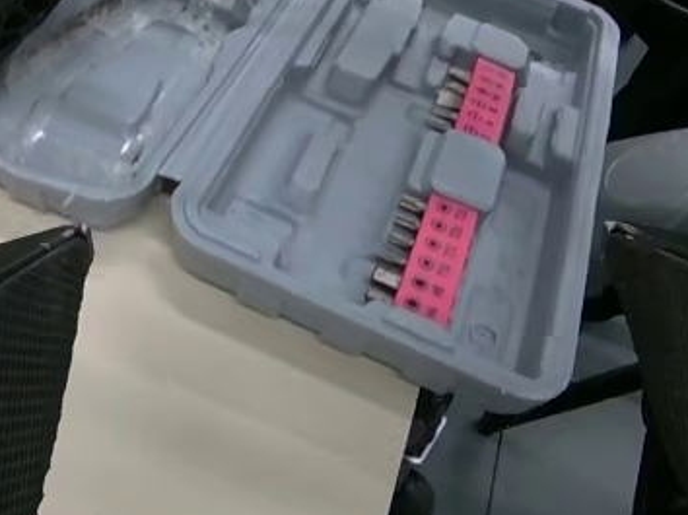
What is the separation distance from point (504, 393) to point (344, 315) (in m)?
0.04

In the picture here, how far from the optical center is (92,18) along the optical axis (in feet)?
0.87

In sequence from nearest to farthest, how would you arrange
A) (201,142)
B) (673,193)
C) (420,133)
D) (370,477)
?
(370,477) < (201,142) < (420,133) < (673,193)

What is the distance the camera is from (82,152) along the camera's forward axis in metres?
0.23

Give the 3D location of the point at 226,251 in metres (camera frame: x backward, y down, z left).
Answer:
(-0.208, -0.002, 0.033)

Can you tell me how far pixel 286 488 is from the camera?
0.20 m

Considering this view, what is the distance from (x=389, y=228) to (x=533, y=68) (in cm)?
11.0

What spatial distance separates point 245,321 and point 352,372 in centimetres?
3.4

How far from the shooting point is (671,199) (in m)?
0.39

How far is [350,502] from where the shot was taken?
20.0cm

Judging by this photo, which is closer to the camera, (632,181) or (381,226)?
(381,226)

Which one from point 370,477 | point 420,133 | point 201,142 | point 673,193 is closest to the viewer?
point 370,477

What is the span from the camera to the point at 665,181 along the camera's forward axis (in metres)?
0.40

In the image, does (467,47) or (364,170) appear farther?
(467,47)

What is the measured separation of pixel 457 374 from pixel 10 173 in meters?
0.13

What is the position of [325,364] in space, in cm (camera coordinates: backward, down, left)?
(-21.9, 3.0, 0.6)

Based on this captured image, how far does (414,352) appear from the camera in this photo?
204mm

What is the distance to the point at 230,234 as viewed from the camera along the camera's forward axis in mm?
213

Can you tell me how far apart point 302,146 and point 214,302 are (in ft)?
0.20

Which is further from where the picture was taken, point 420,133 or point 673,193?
point 673,193

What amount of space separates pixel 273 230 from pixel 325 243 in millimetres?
16

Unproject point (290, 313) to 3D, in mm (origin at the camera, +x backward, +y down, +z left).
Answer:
(-214, 16, 15)

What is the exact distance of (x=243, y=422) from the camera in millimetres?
204
